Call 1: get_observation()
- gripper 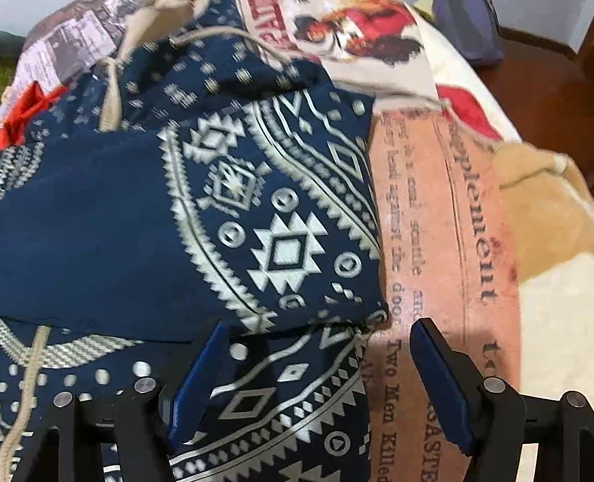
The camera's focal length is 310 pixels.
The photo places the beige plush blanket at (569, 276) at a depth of 12.5 centimetres.
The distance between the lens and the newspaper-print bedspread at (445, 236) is 15.9 centimetres.
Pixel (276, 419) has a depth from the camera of 12.2 centimetres.
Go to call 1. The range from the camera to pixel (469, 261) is 14.9 centimetres.
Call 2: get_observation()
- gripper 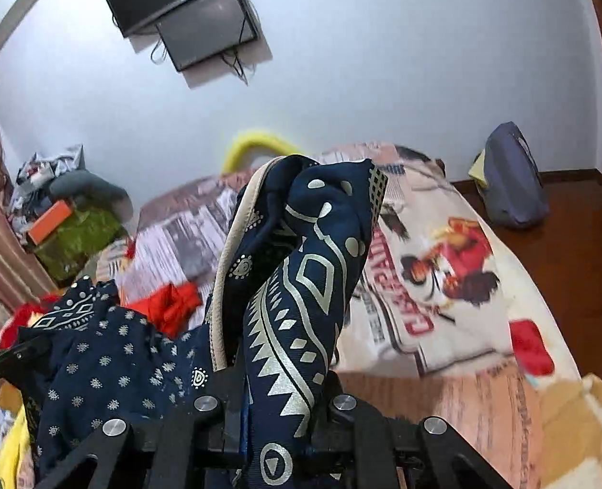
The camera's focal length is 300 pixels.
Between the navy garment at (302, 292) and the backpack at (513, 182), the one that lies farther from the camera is the backpack.
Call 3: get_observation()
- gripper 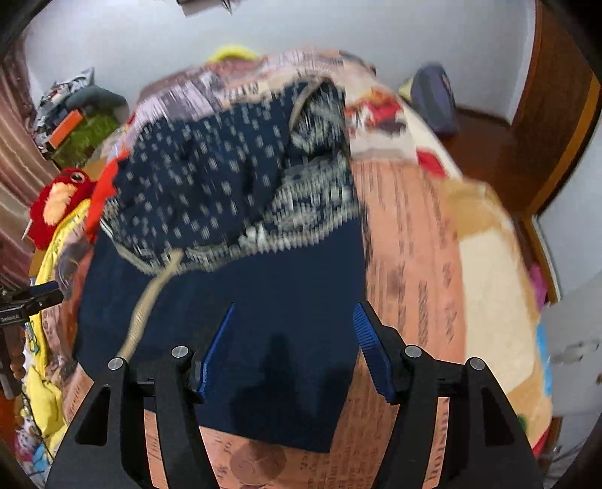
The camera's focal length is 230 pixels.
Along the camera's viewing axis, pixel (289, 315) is 18.6 centimetres out.
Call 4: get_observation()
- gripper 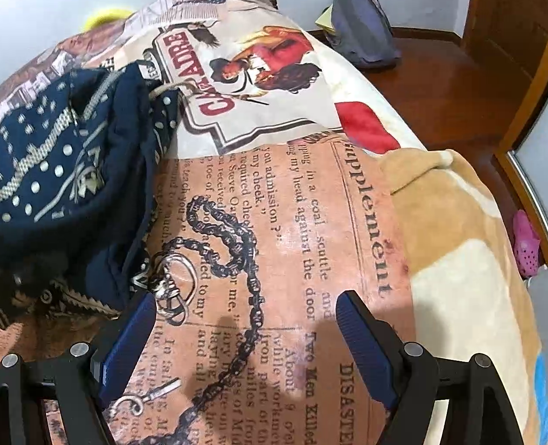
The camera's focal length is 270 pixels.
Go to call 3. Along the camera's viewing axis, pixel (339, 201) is 25.5 centimetres out.
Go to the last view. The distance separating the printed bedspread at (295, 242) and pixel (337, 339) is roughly 7.5 centimetres.
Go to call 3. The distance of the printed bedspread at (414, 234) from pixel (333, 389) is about 18.9 centimetres.
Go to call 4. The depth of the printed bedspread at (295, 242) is 19.4 centimetres.
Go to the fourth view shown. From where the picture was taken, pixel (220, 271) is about 19.2 centimetres away.
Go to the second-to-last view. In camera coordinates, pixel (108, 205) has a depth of 30.7 centimetres.
